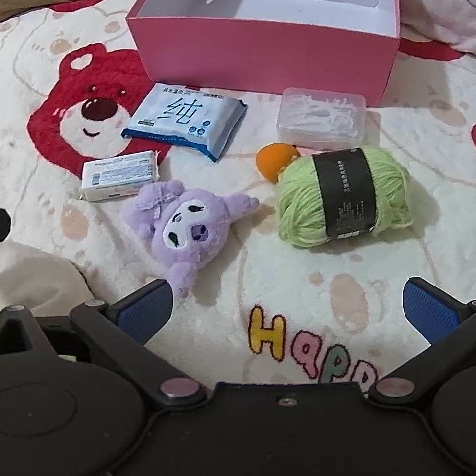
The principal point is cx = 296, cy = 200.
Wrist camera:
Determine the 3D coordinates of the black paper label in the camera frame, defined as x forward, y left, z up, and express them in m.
(0.285, -0.045, 0.022)
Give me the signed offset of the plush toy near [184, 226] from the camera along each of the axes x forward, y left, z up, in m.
(0.281, 0.082, -0.021)
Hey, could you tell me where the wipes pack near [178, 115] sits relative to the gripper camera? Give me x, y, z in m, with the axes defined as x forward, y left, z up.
(0.370, 0.116, 0.089)
